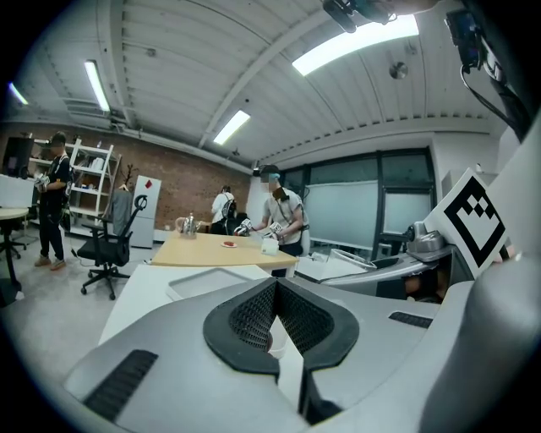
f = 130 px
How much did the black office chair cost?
I can't tell the chair's price from what I can see.
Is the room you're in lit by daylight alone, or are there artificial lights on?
Artificial lights are on, with bright strip lights glowing on the ceiling.
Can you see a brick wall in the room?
Yes, in the background.
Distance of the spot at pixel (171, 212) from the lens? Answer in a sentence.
It's about 272 cm away.
